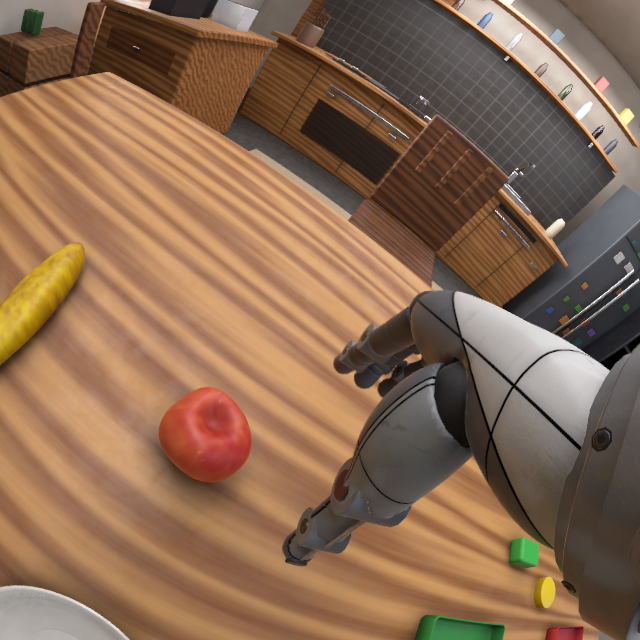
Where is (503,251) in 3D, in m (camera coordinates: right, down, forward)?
(1.699, -0.634, 2.692)

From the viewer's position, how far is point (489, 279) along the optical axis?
291.0cm

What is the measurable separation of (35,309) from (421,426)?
0.380m

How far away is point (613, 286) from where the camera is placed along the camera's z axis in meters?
2.209

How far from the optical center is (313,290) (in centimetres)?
56.6

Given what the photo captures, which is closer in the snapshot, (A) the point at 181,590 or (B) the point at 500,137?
(A) the point at 181,590

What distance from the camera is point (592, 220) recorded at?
2.468m

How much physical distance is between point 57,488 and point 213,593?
0.184 m

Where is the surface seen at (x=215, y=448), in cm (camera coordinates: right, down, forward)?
(-8.7, 10.7, 25.1)

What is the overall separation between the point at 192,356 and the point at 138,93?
0.817m

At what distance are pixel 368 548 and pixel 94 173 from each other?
28.49 inches

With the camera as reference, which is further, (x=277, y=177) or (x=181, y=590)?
(x=277, y=177)

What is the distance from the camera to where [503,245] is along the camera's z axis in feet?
8.722

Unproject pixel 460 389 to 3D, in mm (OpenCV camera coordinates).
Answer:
(35, 18, 77)

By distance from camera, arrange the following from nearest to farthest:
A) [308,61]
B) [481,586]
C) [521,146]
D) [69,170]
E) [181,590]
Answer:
[181,590], [481,586], [69,170], [308,61], [521,146]

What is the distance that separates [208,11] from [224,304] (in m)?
2.407

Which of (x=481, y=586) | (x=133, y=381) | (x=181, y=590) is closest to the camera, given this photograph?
(x=181, y=590)

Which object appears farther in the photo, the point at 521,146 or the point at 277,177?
the point at 521,146

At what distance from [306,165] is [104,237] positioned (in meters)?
2.630

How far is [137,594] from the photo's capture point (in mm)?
200

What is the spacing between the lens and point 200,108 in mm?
1796

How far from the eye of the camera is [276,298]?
511mm

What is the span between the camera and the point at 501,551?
43.5cm
